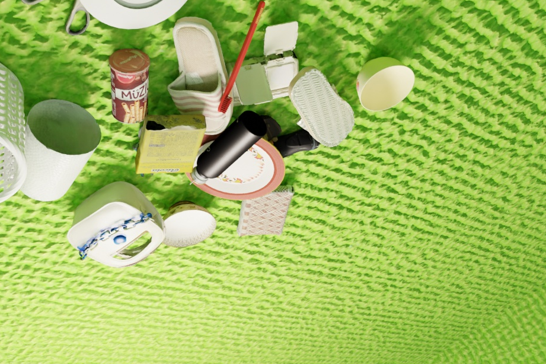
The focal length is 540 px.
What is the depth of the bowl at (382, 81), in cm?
112.9
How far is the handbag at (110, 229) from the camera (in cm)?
122.4
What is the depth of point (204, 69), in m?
0.985
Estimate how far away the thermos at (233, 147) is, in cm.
112.5
